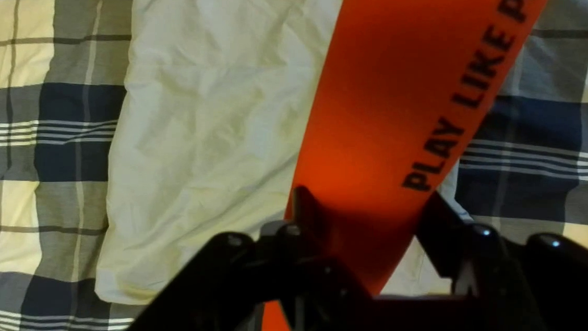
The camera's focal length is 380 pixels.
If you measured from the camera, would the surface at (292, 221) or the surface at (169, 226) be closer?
The surface at (292, 221)

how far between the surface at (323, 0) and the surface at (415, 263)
36.3 centimeters

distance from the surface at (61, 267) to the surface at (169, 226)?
20.6 centimeters

